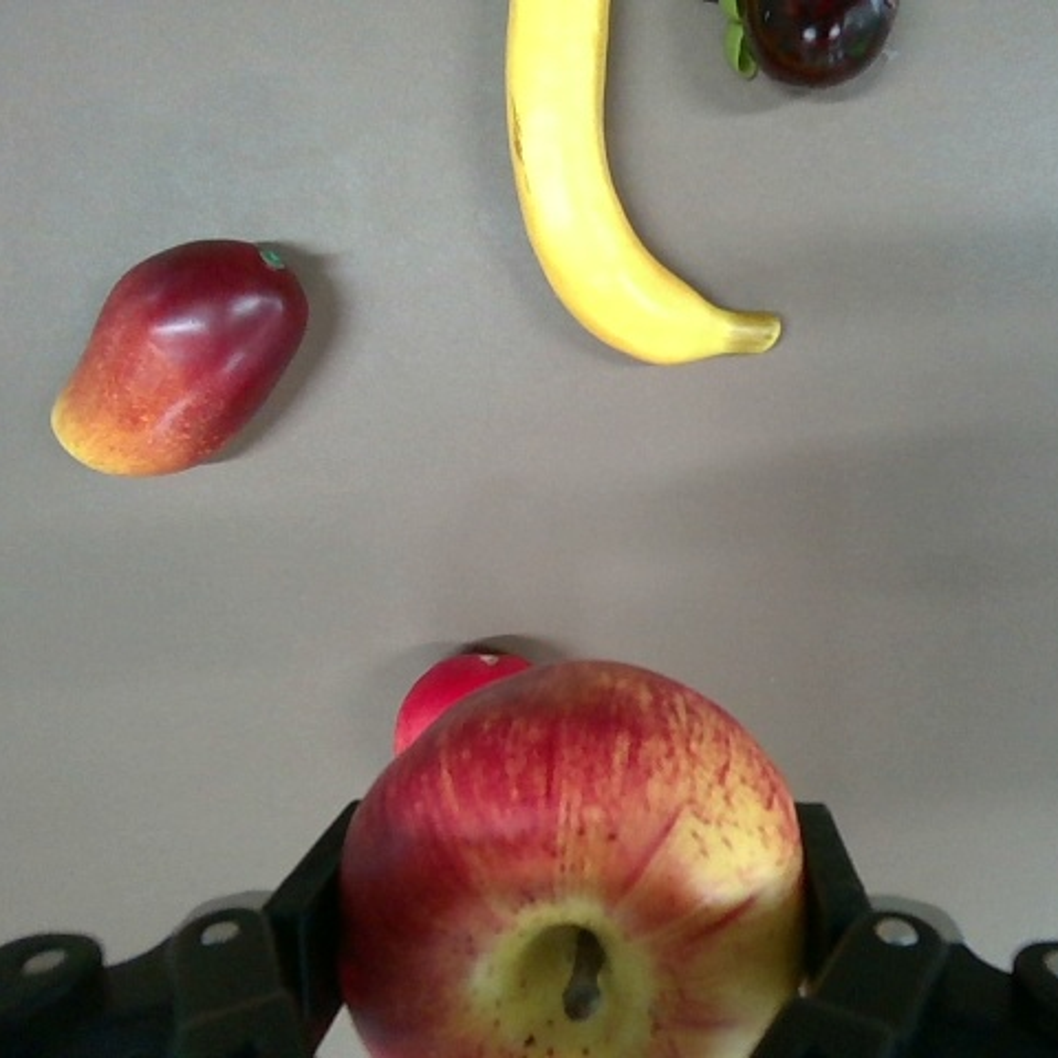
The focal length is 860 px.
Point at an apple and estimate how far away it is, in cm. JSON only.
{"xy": [574, 862], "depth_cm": 11.7}
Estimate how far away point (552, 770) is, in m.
0.122
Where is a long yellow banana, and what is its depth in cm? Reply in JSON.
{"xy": [583, 208], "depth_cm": 32.2}
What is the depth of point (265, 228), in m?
0.361
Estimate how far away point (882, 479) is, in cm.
39.3
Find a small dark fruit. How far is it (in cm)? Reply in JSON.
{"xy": [807, 34], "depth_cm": 29.6}
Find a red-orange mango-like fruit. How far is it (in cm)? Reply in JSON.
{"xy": [177, 353], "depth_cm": 32.4}
